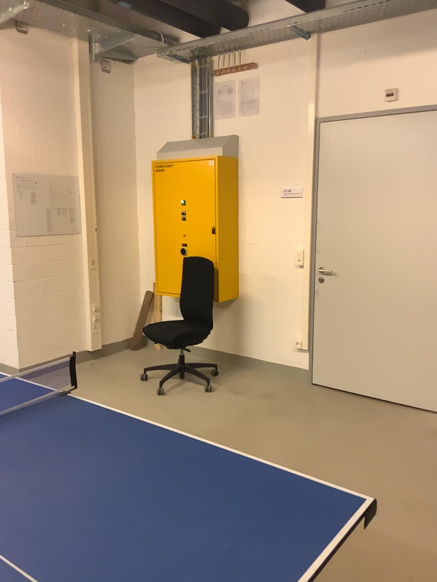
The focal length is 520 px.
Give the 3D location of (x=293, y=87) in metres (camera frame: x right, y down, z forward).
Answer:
(0.62, -1.68, 4.27)

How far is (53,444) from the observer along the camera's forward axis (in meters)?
1.76

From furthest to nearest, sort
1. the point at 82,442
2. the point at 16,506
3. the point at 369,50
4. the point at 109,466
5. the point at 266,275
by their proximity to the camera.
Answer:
the point at 266,275
the point at 369,50
the point at 82,442
the point at 109,466
the point at 16,506

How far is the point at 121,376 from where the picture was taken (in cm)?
471

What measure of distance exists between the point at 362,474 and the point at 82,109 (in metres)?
3.95

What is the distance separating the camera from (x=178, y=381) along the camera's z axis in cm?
457

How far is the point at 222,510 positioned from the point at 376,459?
2.08 meters

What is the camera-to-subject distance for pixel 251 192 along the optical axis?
15.4 ft

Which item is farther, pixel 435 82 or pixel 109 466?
pixel 435 82

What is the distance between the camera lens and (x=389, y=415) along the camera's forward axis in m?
3.86

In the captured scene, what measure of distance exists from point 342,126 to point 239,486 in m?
3.29

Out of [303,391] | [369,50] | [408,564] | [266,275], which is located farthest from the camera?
[266,275]

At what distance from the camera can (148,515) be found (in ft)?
4.48

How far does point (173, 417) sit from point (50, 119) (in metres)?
2.85

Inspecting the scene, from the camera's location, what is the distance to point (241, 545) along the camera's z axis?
1.25 m

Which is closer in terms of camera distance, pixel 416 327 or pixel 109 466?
pixel 109 466

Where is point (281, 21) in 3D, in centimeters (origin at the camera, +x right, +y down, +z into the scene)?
(51, -221, 423)

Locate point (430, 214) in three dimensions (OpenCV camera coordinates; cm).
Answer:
(153, -55, 373)

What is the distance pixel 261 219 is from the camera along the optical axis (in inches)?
183

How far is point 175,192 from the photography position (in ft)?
15.9

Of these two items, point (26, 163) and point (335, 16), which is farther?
point (26, 163)

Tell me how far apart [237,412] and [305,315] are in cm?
109

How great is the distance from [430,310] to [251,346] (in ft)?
5.64
